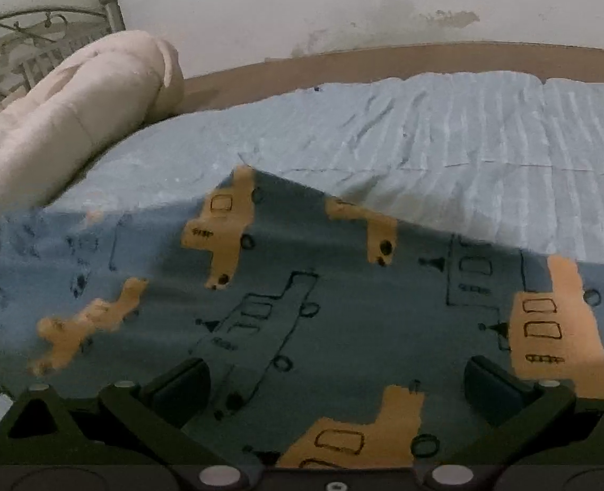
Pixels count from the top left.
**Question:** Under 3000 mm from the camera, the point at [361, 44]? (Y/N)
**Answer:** Y.

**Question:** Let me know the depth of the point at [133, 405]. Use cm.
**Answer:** About 7.7 cm.

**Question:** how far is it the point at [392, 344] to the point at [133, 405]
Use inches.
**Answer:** About 4.0 in.

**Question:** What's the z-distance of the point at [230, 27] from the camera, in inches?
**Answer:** About 55.5 in.

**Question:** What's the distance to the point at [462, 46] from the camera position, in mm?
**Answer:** About 1009 mm.

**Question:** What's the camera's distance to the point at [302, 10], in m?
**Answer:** About 1.265 m.

